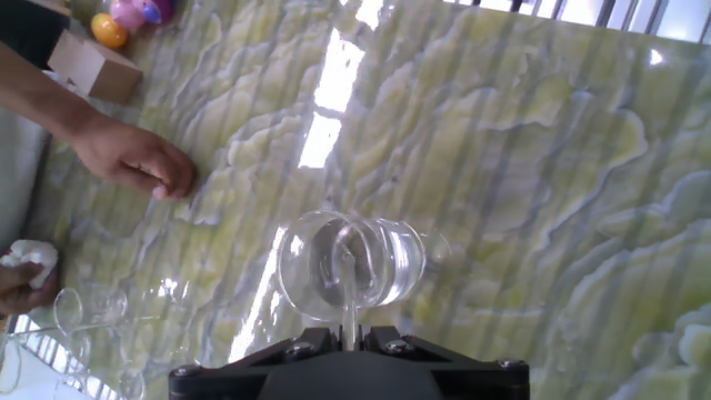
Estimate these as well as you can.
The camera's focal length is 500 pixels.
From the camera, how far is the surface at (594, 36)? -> It's roughly 45 centimetres from the lens.
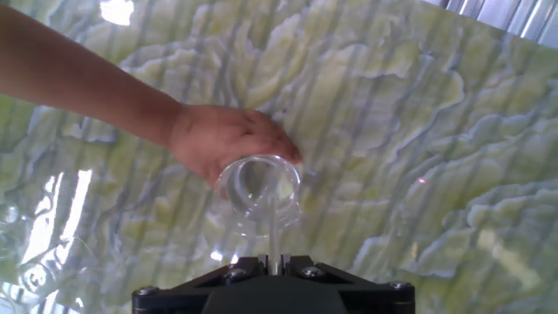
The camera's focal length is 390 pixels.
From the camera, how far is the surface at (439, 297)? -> It's roughly 56 centimetres from the lens.
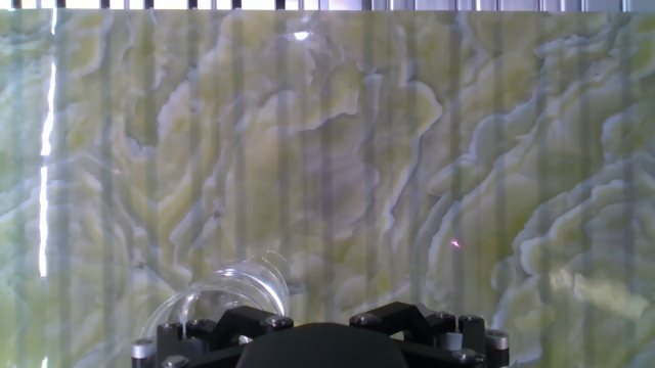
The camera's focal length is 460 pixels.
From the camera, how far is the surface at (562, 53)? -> It's roughly 43 centimetres from the lens.
